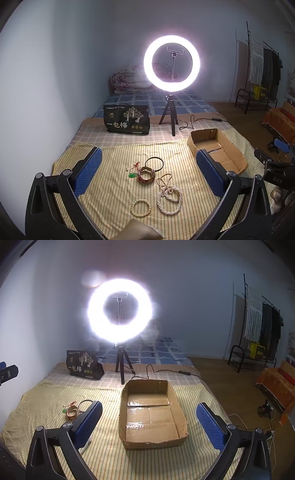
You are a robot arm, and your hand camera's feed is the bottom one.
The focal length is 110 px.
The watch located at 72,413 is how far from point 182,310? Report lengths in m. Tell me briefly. About 1.823 metres.
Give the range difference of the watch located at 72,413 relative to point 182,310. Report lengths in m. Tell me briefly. Looks like -1.225 metres.
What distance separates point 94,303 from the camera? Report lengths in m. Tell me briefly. I'd say 0.391 metres.
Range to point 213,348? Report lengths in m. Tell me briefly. Depth: 1.827 metres.
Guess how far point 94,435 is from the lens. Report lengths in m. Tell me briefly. About 0.270 metres from the camera.
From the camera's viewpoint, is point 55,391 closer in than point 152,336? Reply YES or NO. YES
